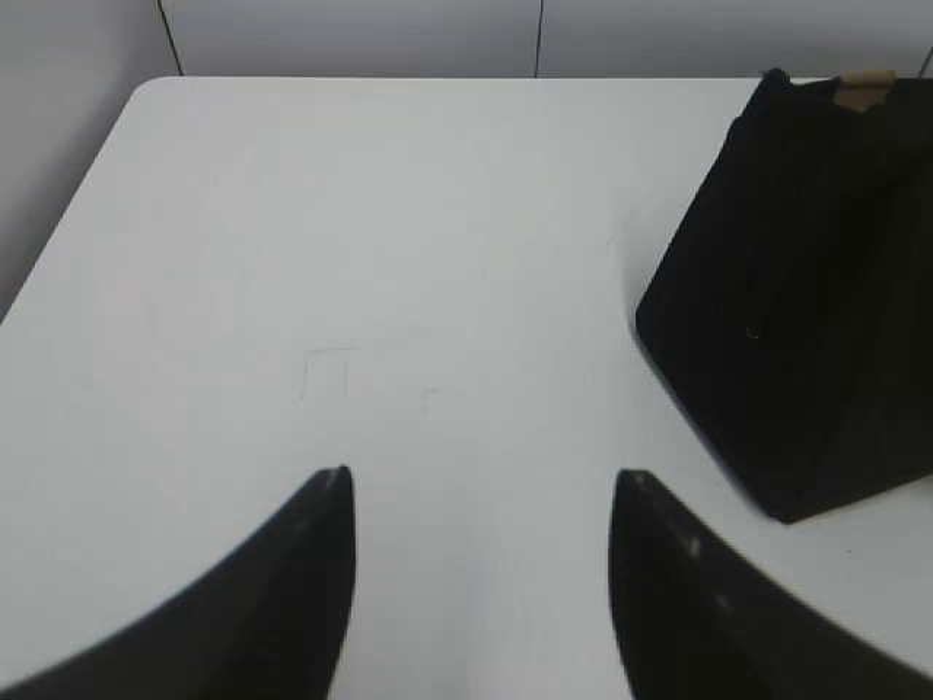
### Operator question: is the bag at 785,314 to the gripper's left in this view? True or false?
False.

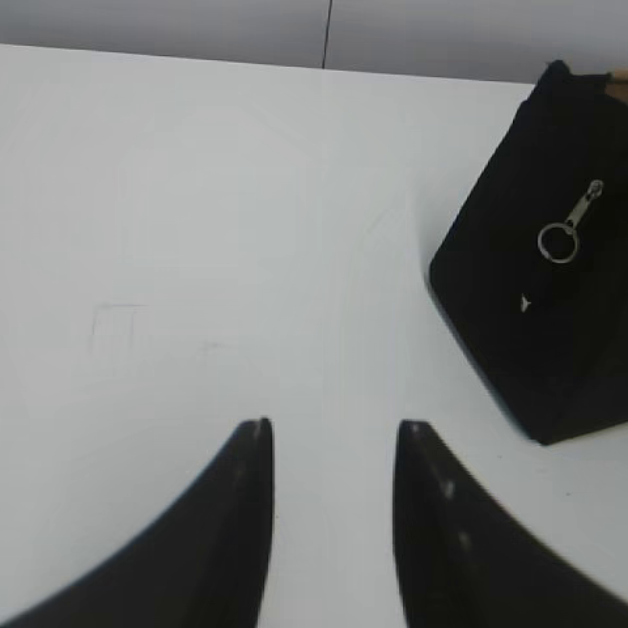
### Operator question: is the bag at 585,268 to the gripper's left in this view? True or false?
False.

